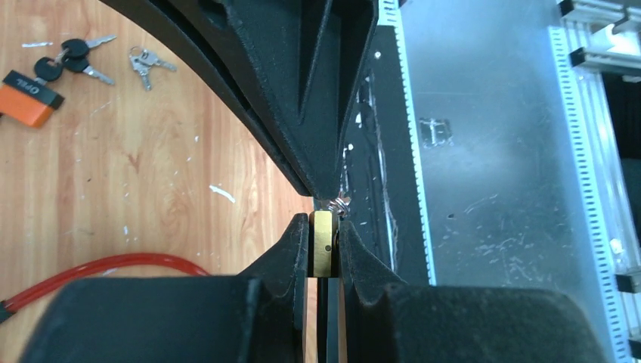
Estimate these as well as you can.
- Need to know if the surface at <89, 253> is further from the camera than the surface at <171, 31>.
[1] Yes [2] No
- [1] Yes
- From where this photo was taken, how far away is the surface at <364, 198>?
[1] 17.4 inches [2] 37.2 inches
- [1] 17.4 inches
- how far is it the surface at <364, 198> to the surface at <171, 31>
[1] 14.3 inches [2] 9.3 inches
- [1] 14.3 inches
